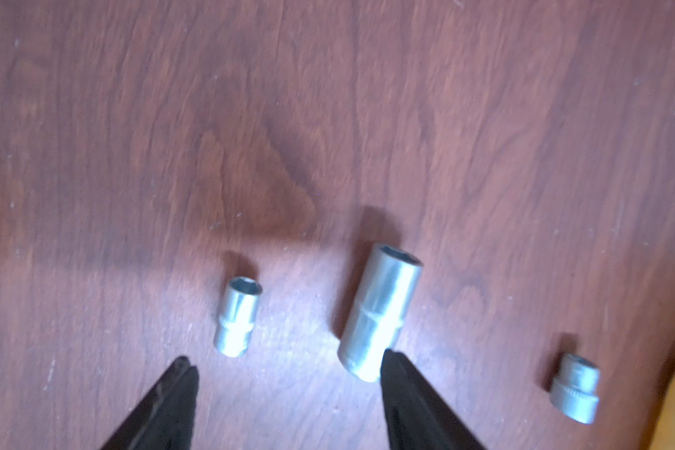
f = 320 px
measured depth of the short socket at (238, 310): 115 mm
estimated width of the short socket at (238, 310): 14 mm
